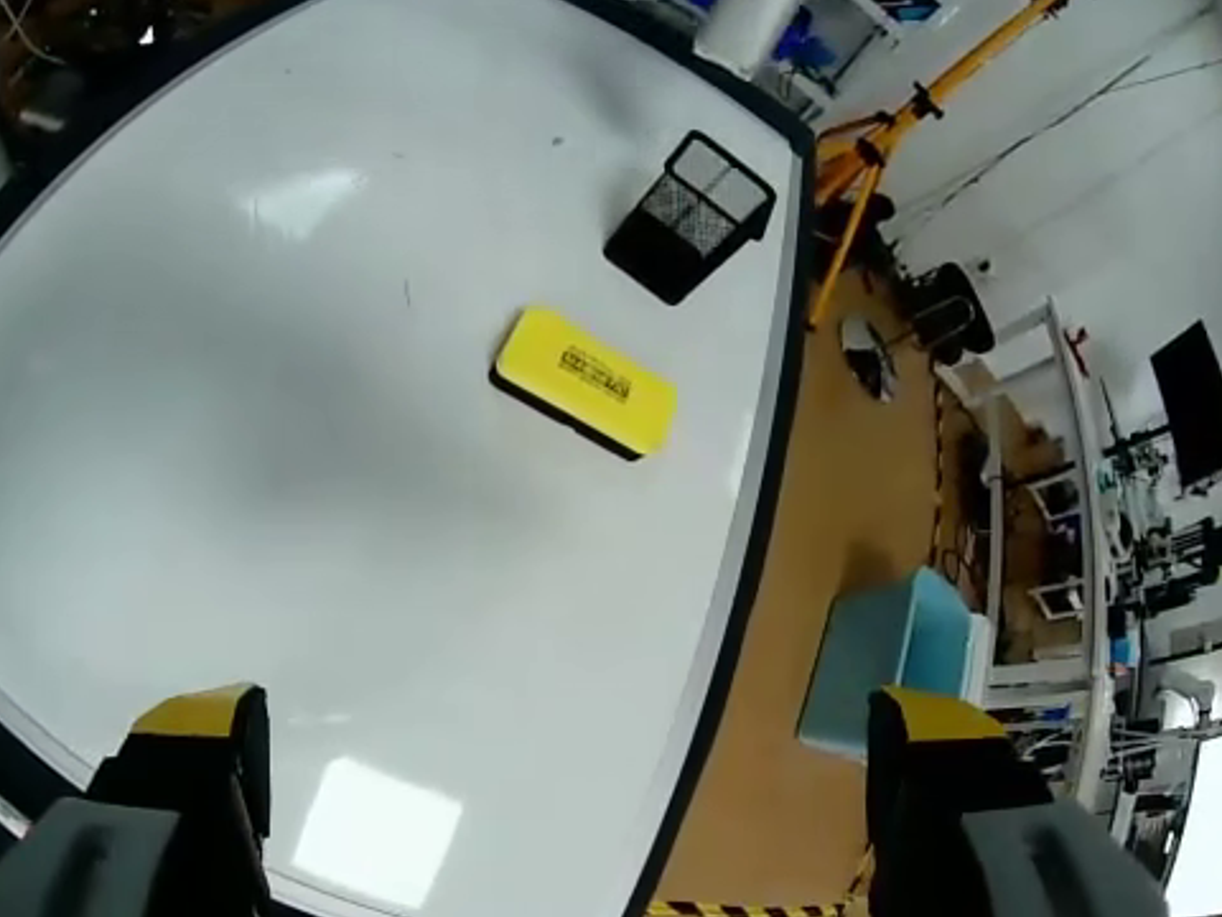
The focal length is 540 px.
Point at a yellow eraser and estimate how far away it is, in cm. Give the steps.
Location: (551, 365)
Endpoints: (506, 338), (668, 429)
Size in the image = √((668 − 506)² + (429 − 338)²) = 186 px
Actual size ≈ 11.0 cm
Distance = focal length × actual size ÷ size in the image = 540 × 11.0 ÷ 186 = 31.9 cm
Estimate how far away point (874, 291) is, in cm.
207.8
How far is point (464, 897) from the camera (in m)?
0.216
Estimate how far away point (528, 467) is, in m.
0.306
